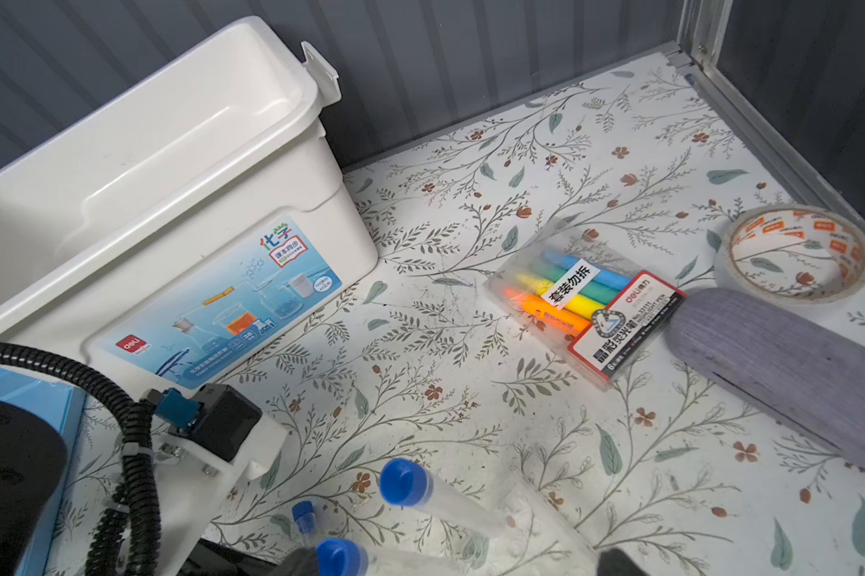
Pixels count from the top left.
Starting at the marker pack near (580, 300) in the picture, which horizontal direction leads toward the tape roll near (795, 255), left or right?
right
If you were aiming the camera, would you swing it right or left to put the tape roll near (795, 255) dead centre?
right
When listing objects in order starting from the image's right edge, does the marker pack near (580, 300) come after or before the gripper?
before
